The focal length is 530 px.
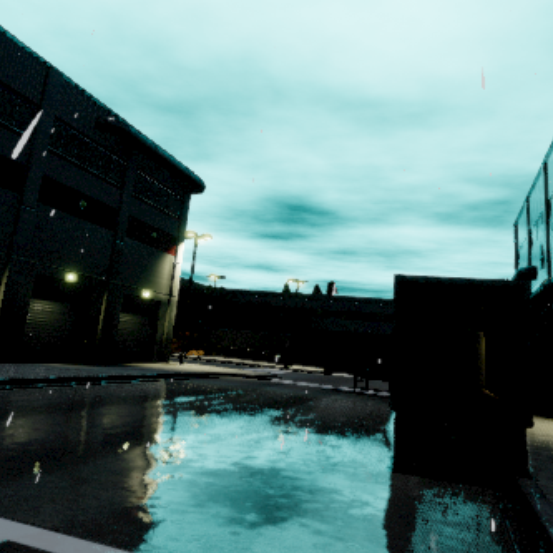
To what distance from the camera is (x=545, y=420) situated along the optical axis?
24.6 metres

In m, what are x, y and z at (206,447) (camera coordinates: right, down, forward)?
(-1.54, 3.59, 11.88)

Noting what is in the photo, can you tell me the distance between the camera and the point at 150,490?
8.21 metres

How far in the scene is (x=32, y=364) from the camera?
1027 inches

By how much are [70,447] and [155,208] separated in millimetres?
28225

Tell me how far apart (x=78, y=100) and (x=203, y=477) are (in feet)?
82.8

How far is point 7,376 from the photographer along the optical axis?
1949 centimetres

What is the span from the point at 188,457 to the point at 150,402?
8219 millimetres

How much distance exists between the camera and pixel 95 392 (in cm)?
1965

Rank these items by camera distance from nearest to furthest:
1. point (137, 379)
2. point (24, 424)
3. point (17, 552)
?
point (17, 552)
point (24, 424)
point (137, 379)

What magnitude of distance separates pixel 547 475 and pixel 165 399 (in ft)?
41.7

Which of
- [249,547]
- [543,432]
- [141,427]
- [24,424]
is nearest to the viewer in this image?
[249,547]

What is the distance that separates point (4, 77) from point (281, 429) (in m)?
20.2

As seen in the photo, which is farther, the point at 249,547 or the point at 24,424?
the point at 24,424

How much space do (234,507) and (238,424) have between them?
7.94 meters

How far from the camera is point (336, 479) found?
10.3 meters

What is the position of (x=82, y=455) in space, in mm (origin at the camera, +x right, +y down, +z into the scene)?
(-3529, 3158, 9873)

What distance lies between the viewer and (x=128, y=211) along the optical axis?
33572 millimetres

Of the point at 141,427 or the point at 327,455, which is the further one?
the point at 141,427

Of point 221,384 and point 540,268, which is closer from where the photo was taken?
point 221,384

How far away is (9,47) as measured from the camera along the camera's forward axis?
2345 centimetres

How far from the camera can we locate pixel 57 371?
78.1ft

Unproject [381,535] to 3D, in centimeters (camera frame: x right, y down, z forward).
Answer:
(132, 329, 740)
